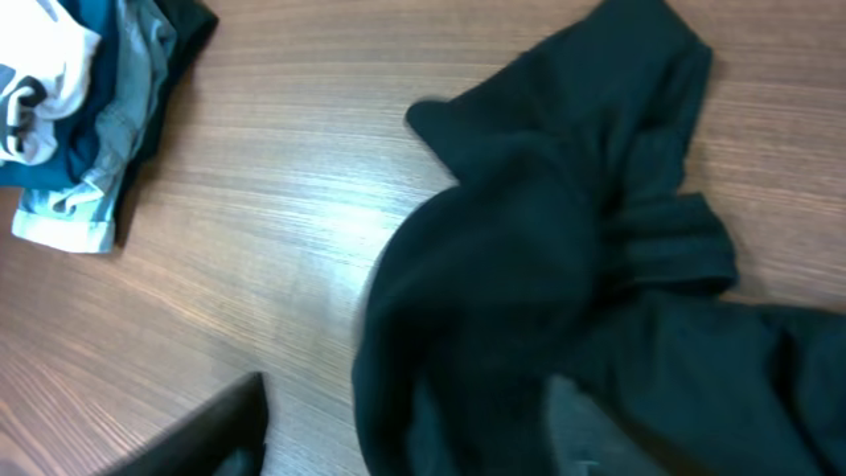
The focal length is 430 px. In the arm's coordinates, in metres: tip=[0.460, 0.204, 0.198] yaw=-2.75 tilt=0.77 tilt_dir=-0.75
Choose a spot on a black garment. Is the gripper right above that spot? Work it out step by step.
Black garment: pixel (557, 271)
Going straight down, the gripper lands at: (531, 366)
Error right in the image ≈ 0.020 m
Error up in the image ≈ 0.053 m
Image right, in the arm's axes = (cos(yaw), sin(yaw)) = (cos(-2.75), sin(-2.75)) = (-0.924, -0.382)
Image up, in the arm's axes = (-sin(yaw), cos(yaw)) = (0.382, -0.924)
Move = error right × image right + error up × image up = 0.020 × (-0.924, -0.382) + 0.053 × (0.382, -0.924) = (0.002, -0.057) m
Target = tip + move = (0.460, 0.204) + (0.002, -0.057) = (0.462, 0.147) m
Length of the move = √(0.002² + (-0.057)²) = 0.057 m
Lined up (within 0.02 m)? 0.057 ≥ 0.02, so no
